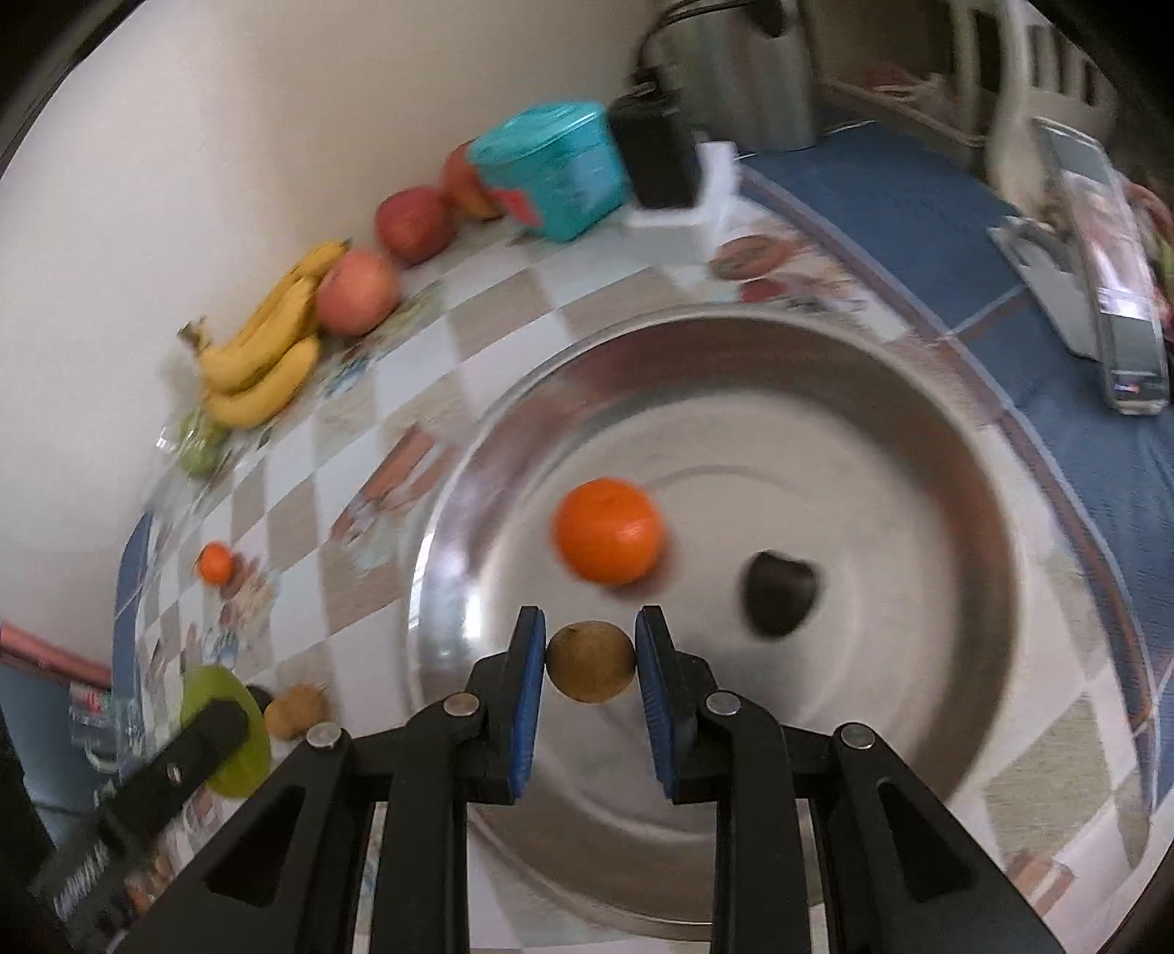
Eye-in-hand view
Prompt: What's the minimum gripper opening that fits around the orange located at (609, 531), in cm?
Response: 3.7

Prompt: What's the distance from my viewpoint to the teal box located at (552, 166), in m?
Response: 0.222

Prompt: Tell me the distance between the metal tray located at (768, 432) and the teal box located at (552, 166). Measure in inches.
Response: 8.3

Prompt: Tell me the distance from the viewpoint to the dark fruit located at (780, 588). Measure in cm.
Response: 13.3

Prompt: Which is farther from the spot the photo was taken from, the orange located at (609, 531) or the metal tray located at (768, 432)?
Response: metal tray

